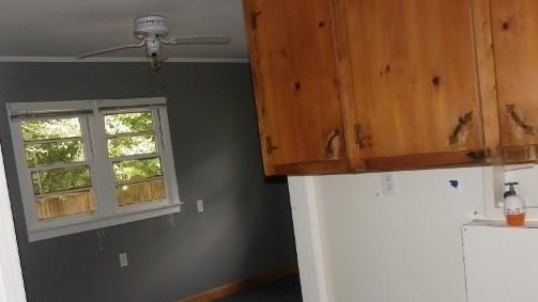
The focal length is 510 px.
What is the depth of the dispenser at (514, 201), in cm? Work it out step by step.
Edges: (514, 181), (514, 226)
Real size ≈ 16.1 cm
Size in the image = 226 − 181 = 45 px
Distance = focal length × real size / size in the image = 510 × 16.1 / 45 = 182.5 cm
